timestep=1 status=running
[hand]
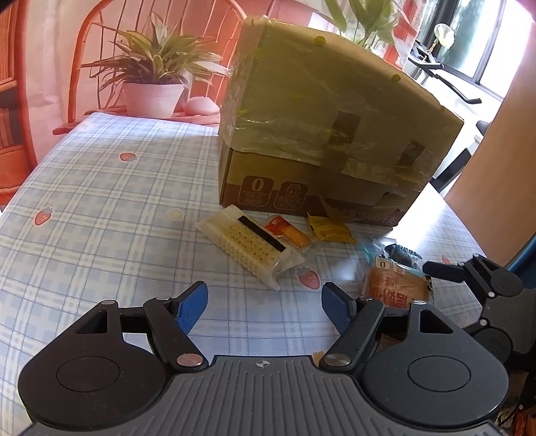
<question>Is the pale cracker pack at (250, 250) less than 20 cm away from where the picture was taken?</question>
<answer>no</answer>
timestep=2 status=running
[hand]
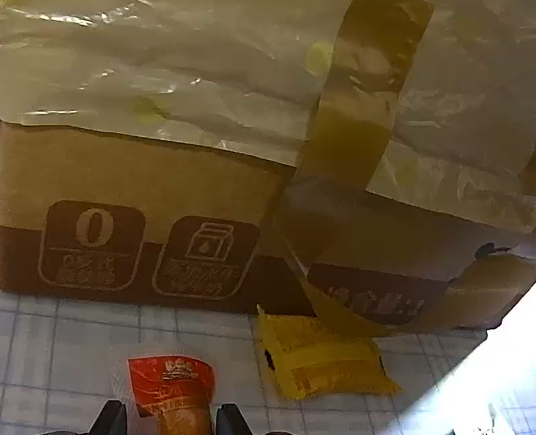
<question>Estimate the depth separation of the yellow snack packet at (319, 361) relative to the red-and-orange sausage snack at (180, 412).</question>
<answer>6.6 cm</answer>
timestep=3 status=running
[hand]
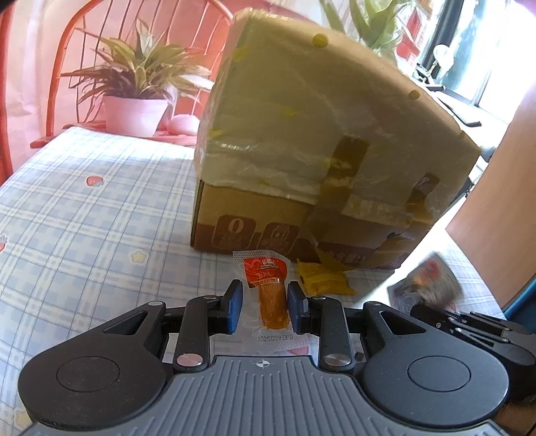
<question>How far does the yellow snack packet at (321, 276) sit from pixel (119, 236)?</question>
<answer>22.2 cm</answer>
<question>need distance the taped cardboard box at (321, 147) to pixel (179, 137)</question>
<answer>42.7 cm</answer>
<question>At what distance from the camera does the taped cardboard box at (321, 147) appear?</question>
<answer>18.3 cm</answer>
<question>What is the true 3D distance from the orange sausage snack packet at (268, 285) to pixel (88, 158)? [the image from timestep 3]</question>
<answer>35.1 cm</answer>
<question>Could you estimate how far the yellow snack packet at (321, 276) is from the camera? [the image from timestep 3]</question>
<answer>26.3 cm</answer>
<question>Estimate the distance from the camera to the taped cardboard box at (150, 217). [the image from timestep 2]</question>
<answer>17.1 cm</answer>
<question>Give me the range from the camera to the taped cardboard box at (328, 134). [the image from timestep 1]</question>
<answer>24.2 cm</answer>
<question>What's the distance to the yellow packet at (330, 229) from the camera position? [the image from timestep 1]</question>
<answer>31.8 cm</answer>
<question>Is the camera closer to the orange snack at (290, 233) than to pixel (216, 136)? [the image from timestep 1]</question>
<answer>yes</answer>
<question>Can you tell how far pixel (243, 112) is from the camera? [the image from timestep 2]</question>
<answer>15.1 cm</answer>
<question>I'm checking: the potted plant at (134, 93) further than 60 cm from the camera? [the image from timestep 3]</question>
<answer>no</answer>
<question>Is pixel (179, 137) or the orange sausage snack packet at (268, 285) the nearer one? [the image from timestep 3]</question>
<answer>the orange sausage snack packet at (268, 285)</answer>
